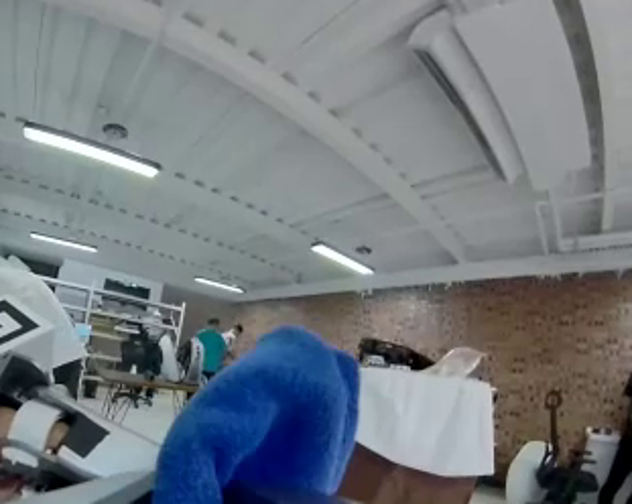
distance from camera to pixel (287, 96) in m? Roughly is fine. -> 2.2 m
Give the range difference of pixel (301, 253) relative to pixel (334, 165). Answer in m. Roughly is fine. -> 2.0 m
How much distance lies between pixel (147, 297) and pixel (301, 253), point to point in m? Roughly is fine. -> 2.6 m
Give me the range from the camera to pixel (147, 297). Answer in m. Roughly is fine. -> 4.3 m
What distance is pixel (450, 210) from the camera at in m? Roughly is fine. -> 3.7 m
